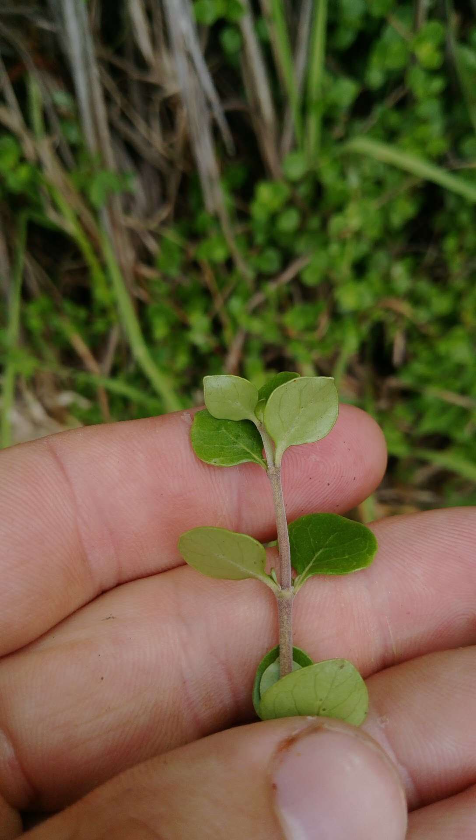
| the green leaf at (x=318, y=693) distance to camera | 0.119 m |
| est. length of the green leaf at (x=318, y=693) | 0.014 m |
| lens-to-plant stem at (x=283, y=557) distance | 0.131 m |
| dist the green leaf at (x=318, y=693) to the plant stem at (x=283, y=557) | 0.021 m |
